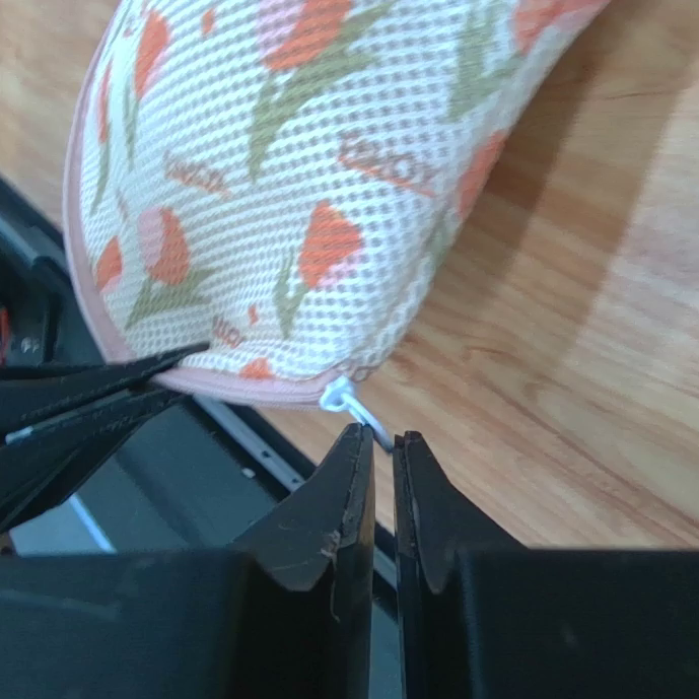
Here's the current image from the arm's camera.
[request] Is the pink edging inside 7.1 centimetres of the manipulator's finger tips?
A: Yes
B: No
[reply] A
